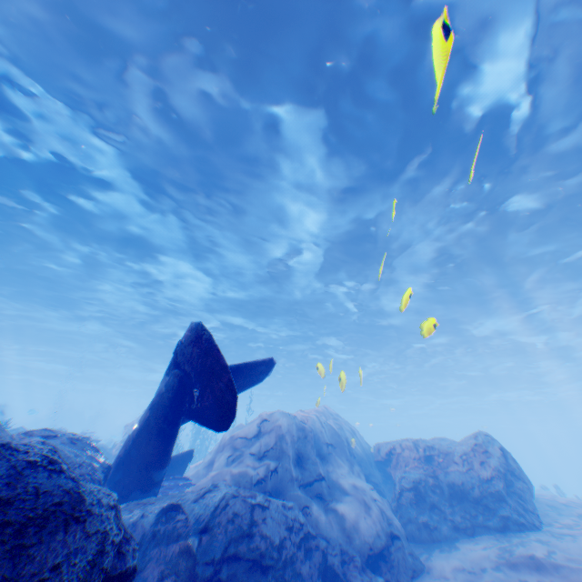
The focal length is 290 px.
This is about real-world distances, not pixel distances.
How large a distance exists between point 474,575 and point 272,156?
14.0 metres

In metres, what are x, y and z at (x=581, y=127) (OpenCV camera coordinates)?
(10.19, -5.72, 10.20)

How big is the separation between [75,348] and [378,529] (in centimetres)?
3661

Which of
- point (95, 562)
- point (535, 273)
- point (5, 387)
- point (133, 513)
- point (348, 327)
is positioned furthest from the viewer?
point (5, 387)

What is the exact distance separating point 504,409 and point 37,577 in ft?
214

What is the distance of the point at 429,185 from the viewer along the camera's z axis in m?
12.5

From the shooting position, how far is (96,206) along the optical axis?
565 inches

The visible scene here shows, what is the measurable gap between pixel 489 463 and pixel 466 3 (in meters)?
13.8

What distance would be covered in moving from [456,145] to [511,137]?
73.6 inches

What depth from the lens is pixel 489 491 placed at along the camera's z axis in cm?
934

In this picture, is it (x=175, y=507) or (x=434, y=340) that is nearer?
(x=175, y=507)

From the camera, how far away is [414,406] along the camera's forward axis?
5222 centimetres

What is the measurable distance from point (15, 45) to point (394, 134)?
12454 millimetres

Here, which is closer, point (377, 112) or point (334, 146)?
point (377, 112)

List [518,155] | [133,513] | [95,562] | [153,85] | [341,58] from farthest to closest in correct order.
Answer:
[518,155], [153,85], [341,58], [133,513], [95,562]

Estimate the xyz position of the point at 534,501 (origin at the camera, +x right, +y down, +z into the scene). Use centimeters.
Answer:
(956, 827, 1144)

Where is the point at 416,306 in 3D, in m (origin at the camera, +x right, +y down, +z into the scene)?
(9.17, 1.10, 21.34)

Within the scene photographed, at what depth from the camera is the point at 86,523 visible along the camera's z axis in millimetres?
2570

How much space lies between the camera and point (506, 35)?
26.8ft

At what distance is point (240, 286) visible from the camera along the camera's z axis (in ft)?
66.0

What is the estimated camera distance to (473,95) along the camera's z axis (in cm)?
948

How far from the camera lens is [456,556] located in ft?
25.4

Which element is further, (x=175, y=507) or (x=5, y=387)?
(x=5, y=387)
